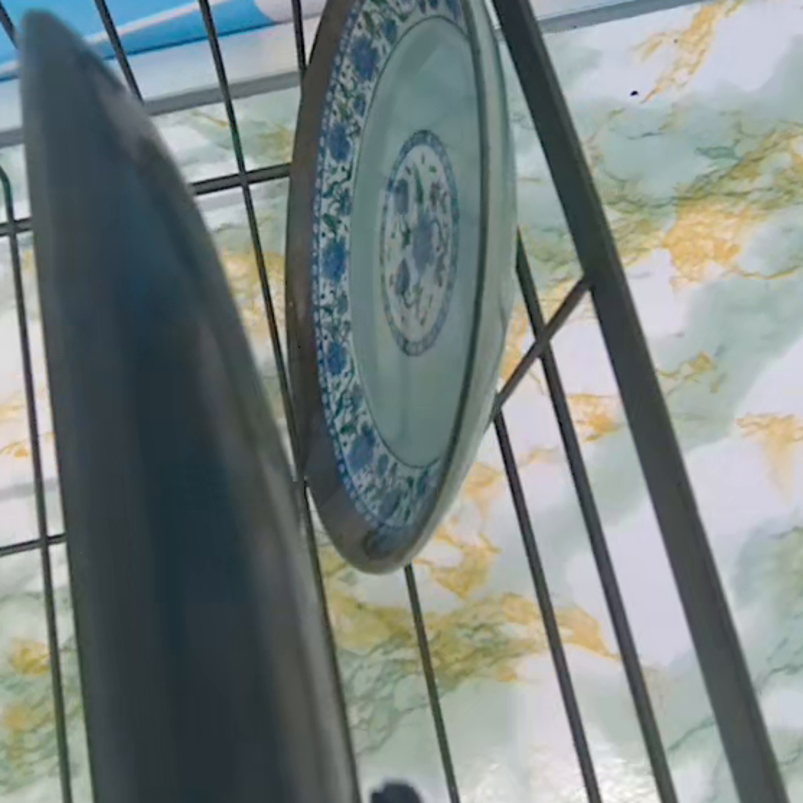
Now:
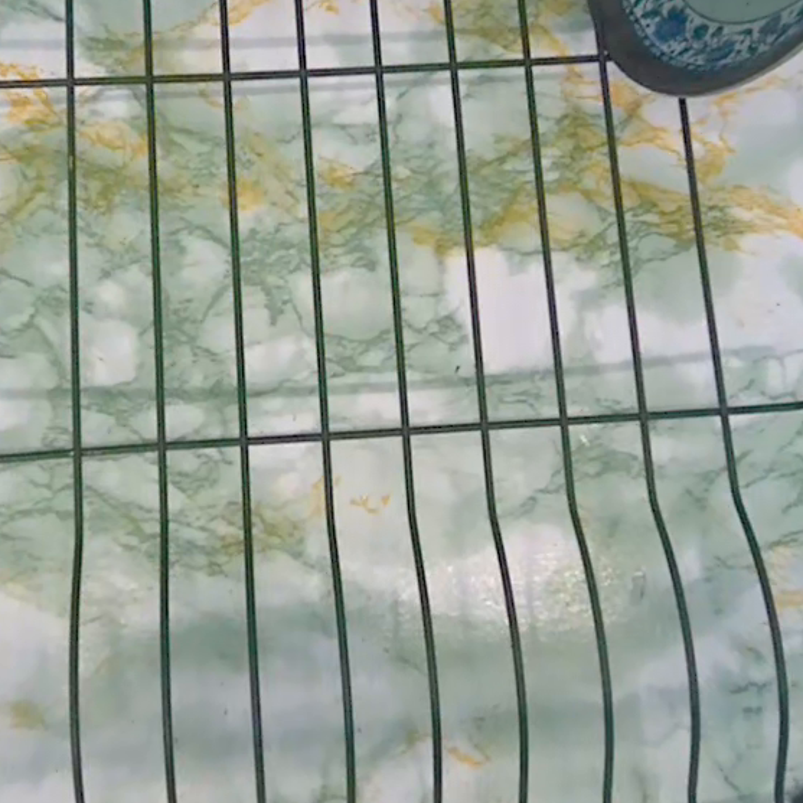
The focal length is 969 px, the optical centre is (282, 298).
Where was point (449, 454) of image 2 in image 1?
out of view
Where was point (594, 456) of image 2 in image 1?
out of view
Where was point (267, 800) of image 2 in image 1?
out of view
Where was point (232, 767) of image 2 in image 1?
out of view
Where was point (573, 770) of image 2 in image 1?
out of view
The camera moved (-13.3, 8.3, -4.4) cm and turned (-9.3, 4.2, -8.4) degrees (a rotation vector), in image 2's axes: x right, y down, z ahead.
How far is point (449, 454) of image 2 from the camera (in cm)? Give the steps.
Same point in image 1: out of view, so can't triangulate
Depth by eye ≈ 33.1 cm
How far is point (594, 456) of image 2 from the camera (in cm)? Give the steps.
Same point in image 1: out of view, so can't triangulate
Depth by eye ≈ 33.5 cm
